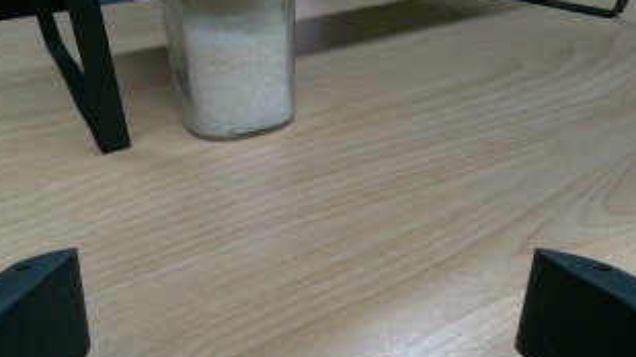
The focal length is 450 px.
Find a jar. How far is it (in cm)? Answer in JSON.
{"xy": [228, 27], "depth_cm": 25.6}
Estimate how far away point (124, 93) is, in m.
0.358
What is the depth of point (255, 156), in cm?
27.4
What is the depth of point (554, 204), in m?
0.226
